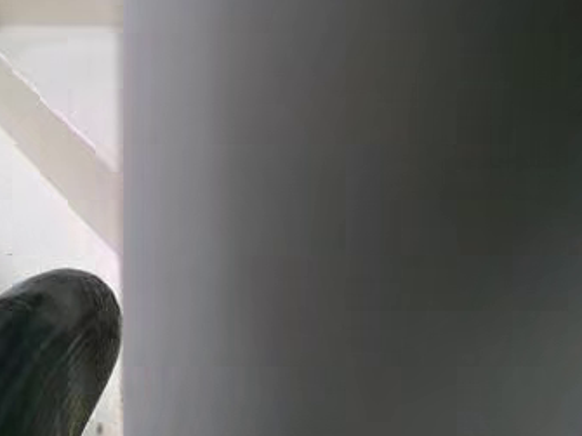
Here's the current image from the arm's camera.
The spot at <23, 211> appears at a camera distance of 193 mm.
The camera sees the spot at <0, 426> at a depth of 60 mm.
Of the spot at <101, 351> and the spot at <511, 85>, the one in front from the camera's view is the spot at <511, 85>.
